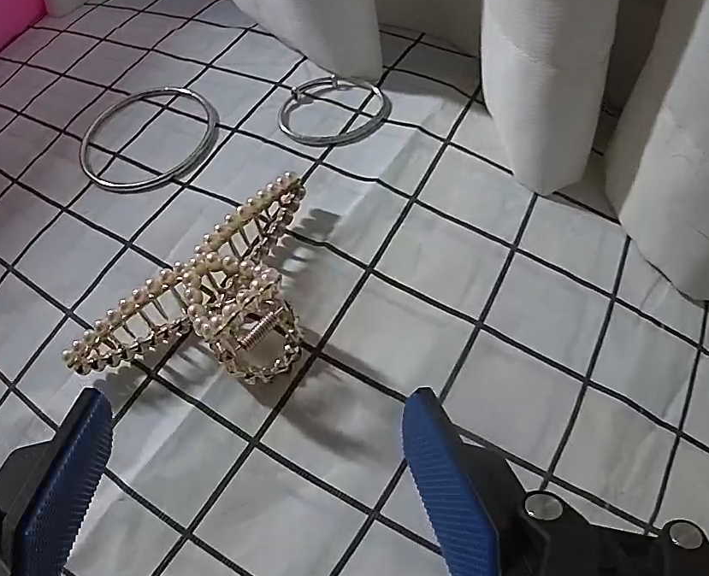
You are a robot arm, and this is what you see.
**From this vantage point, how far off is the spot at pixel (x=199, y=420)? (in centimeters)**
Approx. 17.2 centimetres

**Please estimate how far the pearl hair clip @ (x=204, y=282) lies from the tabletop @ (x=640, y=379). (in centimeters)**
Approx. 16.5 centimetres

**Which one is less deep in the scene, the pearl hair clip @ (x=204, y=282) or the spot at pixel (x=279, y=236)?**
The pearl hair clip @ (x=204, y=282)

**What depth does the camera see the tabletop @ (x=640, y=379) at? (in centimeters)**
Approx. 18.1 centimetres

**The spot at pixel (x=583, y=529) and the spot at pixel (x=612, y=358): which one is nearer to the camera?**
The spot at pixel (x=583, y=529)

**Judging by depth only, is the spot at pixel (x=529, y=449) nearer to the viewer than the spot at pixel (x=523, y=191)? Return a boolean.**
True

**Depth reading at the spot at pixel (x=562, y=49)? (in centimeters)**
Approx. 16.2 centimetres

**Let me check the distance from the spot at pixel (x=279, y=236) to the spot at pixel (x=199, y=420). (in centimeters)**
Approx. 7.7 centimetres

